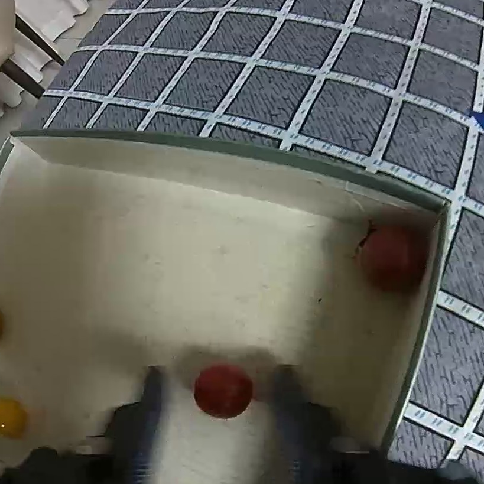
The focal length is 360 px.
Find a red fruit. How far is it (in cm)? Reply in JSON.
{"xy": [223, 392], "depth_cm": 11.8}
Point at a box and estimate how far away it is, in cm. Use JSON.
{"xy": [228, 160], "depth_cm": 12.8}
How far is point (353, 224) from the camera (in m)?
0.132
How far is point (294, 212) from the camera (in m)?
0.142
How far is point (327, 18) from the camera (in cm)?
16.1
